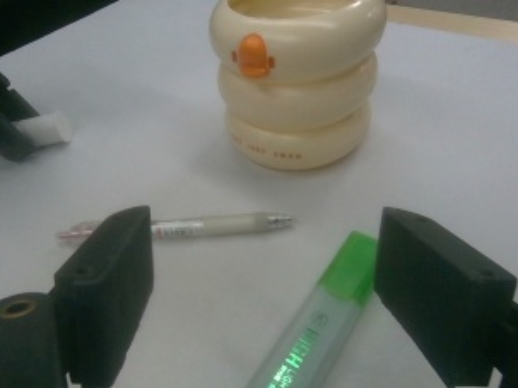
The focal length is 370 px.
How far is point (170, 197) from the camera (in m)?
0.255
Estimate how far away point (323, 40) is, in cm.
18.7
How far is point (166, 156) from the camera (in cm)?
28.5
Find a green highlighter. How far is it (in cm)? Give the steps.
Position in the image: (311, 334)
Endpoints: (294, 318), (340, 349)
Apparent size = sqrt((340 - 294)^2 + (349 - 318)^2) = 55 px
Actual size: about 2.4 cm
Distance = focal length * actual size / apparent size = 370 * 2.4 / 55 = 16.1 cm
